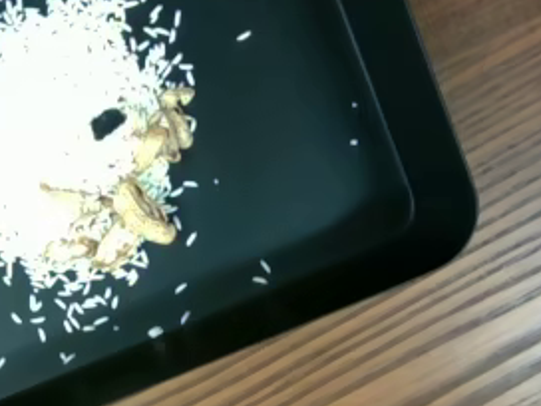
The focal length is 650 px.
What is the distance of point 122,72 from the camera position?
27.7cm

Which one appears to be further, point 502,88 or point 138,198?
point 502,88

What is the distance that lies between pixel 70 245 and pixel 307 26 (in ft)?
0.458

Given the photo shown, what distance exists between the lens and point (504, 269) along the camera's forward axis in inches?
12.35

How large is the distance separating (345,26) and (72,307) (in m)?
0.171

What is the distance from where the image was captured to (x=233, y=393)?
0.298 meters

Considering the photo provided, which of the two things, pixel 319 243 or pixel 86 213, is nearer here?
pixel 86 213

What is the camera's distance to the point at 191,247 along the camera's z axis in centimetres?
28.8

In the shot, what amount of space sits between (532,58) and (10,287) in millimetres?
251

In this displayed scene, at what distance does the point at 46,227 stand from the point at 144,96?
0.235 feet

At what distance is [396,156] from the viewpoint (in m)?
0.300

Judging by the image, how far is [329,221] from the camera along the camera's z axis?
0.298 metres

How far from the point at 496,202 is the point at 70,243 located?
0.191 metres

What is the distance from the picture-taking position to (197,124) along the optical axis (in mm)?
285

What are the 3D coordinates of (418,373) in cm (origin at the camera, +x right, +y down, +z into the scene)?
(6.8, 8.0, 31.1)

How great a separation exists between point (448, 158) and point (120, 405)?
0.179 metres

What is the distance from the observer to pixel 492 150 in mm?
309

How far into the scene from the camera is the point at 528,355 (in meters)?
0.318

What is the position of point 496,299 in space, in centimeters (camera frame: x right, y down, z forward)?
(10.1, 4.5, 31.4)

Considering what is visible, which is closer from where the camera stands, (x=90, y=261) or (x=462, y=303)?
(x=90, y=261)

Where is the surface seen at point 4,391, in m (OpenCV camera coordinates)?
(-0.123, 0.087, 0.279)
